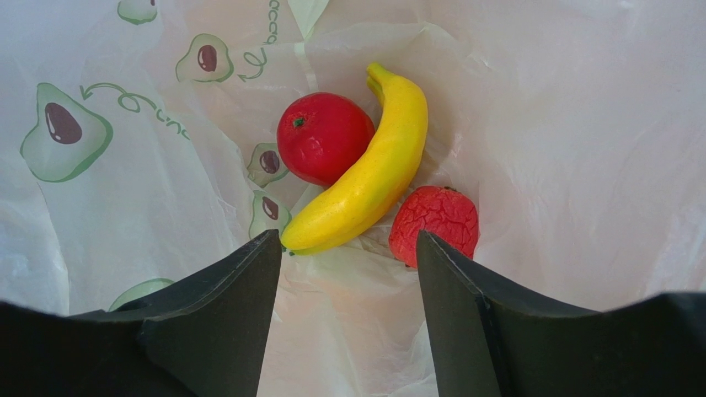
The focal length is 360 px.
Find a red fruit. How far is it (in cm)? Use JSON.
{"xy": [324, 128], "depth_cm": 26.1}
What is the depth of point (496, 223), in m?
0.29
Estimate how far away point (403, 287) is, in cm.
29.2
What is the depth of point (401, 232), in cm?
25.8
